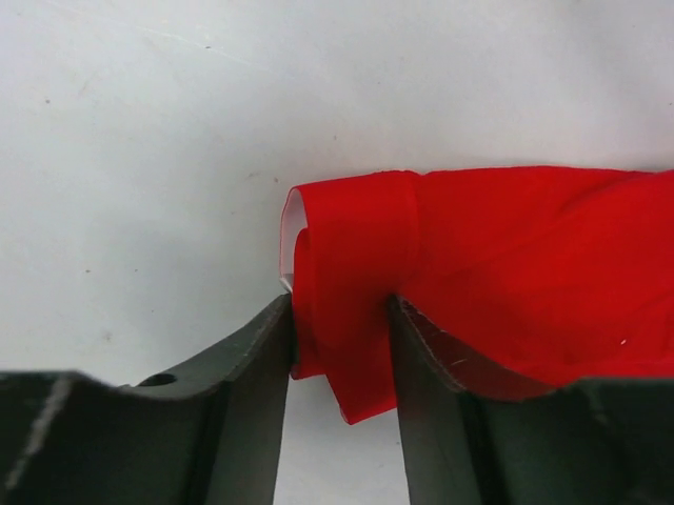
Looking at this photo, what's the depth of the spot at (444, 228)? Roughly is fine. That's 15 cm.
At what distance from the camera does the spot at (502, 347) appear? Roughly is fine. The depth is 16 cm.
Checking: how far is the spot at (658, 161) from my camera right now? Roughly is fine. Somewhere near 18 cm.
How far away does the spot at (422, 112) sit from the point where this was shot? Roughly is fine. The camera is 14 cm from the spot at (422, 112).
